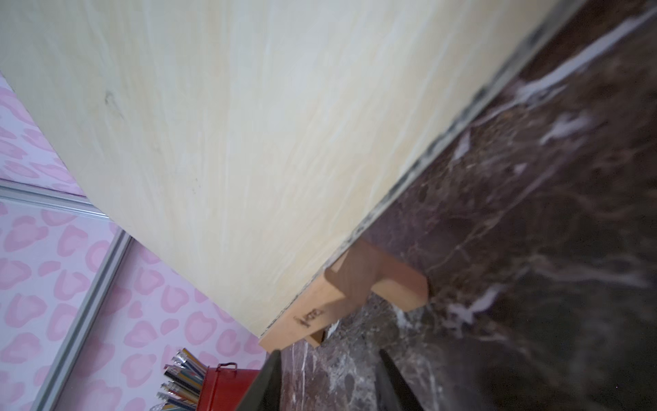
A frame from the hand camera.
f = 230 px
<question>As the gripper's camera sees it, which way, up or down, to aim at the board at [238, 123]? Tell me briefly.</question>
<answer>Up, toward the board.</answer>
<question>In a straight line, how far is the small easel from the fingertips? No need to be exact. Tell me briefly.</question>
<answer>Close to 2cm.</answer>
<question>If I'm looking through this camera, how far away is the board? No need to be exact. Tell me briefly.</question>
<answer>Depth: 8cm.</answer>
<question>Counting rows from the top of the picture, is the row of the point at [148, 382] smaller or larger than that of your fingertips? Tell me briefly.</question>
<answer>The row number is larger for the point at [148, 382].</answer>
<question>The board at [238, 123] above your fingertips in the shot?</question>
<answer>Yes.</answer>
